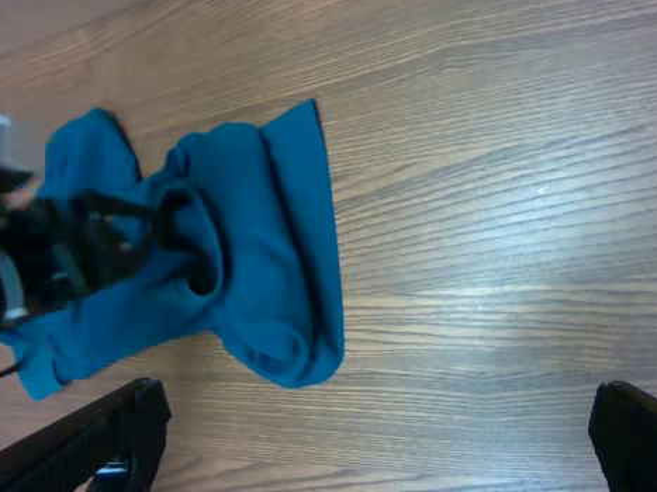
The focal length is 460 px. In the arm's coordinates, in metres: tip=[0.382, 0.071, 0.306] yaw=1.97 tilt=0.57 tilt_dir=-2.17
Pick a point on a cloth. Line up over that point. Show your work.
Cloth: at (249, 170)
Spot straight below the gripper: (500, 292)
Offset right in the picture ≈ -0.234 m
Offset up in the picture ≈ 0.114 m
Picture right, in the arm's axes = (cos(yaw), sin(yaw)) = (cos(1.97), sin(1.97)) = (-0.389, 0.921)
Picture up, in the arm's axes = (-sin(yaw), cos(yaw)) = (-0.921, -0.389)
Move = offset right · picture right + offset up · picture up = -0.234 · (-0.389, 0.921) + 0.114 · (-0.921, -0.389) = (-0.014, -0.260) m
New position = tip + move = (0.382, 0.071) + (-0.014, -0.260) = (0.368, -0.189) m
Length of the move = √((-0.014)² + (-0.260)²) = 0.260 m
Lined up before the move (within 0.02 m)? 0.260 ≥ 0.02, so no
